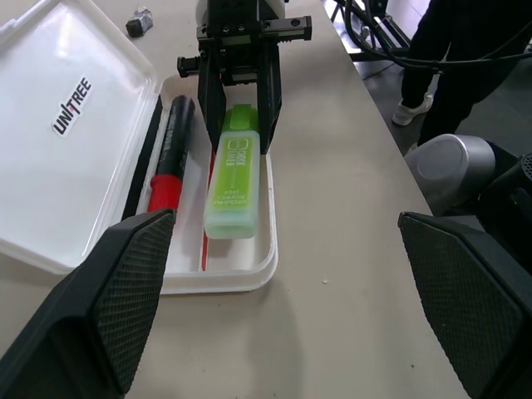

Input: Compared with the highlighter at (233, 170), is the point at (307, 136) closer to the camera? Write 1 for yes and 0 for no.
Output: 0
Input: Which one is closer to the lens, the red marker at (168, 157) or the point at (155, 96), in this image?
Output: The red marker at (168, 157)
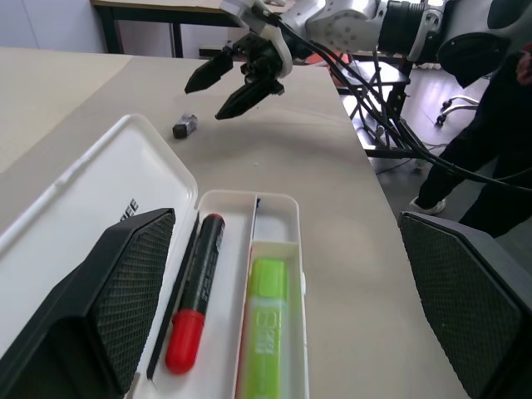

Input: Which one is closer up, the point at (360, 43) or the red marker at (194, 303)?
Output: The red marker at (194, 303)
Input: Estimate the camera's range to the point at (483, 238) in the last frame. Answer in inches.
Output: About 2.9 inches
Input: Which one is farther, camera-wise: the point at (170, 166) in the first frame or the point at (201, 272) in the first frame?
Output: The point at (170, 166) in the first frame
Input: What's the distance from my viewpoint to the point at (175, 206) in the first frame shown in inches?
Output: About 7.2 inches
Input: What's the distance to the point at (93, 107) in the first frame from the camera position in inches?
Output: About 7.7 inches
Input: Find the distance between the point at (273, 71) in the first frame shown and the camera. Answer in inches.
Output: About 8.0 inches
